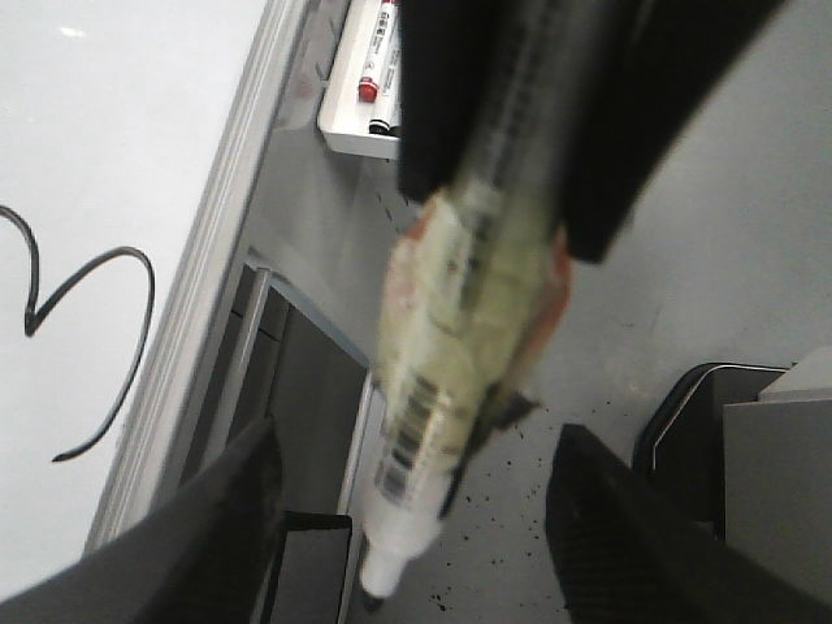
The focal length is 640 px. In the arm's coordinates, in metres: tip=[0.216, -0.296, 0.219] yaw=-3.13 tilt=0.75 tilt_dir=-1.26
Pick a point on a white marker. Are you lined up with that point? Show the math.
White marker: at (385, 22)
Where the gripper would land if lowered straight down: (414, 468)
Error right in the picture ≈ -0.088 m
Error up in the picture ≈ 0.339 m
Picture right, in the arm's axes = (cos(yaw), sin(yaw)) = (cos(-3.13), sin(-3.13)) = (-1.000, -0.012)
Picture up, in the arm's axes = (-sin(yaw), cos(yaw)) = (0.012, -1.000)
Move = error right × picture right + error up × picture up = -0.088 × (-1.000, -0.012) + 0.339 × (0.012, -1.000) = (0.092, -0.338) m
New position = tip + move = (0.216, -0.296) + (0.092, -0.338) = (0.308, -0.634) m
Length of the move = √(0.092² + (-0.338)²) = 0.350 m
Lined up (within 0.02 m)? 0.350 ≥ 0.02, so no
